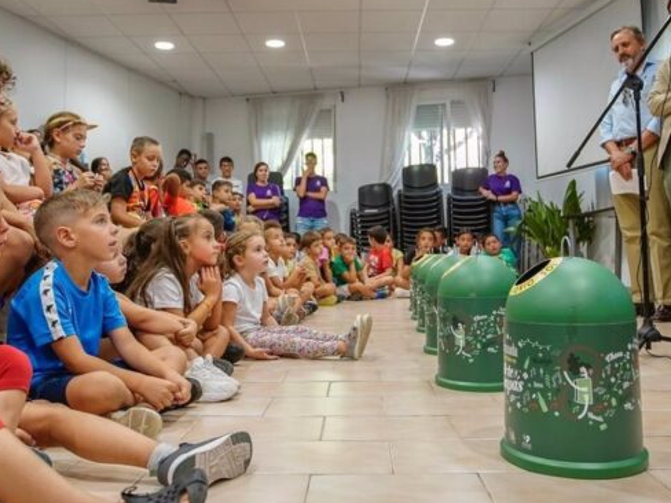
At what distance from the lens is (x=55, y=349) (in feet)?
5.58

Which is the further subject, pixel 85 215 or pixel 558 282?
pixel 85 215

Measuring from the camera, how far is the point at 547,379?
138 cm

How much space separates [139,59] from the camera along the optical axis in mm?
7795

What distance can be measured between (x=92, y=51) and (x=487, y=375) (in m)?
6.77

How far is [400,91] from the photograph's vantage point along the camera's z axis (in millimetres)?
9621

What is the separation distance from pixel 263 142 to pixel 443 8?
4563mm

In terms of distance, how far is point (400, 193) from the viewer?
8.85 m

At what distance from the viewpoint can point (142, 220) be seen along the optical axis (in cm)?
392

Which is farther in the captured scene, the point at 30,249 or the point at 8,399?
the point at 30,249

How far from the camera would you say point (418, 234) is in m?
8.10

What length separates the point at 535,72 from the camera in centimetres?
746

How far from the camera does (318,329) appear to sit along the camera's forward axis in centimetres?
419

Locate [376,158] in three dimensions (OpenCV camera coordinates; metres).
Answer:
(0.63, -1.45, 9.84)

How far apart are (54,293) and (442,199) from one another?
7.51m

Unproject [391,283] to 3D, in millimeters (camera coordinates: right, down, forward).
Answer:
(606, 329, 7011)

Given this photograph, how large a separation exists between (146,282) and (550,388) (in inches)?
68.3

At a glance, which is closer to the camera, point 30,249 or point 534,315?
point 534,315

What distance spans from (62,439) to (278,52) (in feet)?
22.4

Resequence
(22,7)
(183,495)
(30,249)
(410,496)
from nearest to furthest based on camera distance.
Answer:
(183,495) < (410,496) < (30,249) < (22,7)

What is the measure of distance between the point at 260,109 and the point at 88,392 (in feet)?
29.2

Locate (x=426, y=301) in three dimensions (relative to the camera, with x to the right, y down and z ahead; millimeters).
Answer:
(452, 238, 3199)

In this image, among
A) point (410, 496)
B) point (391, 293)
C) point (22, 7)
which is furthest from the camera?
point (391, 293)
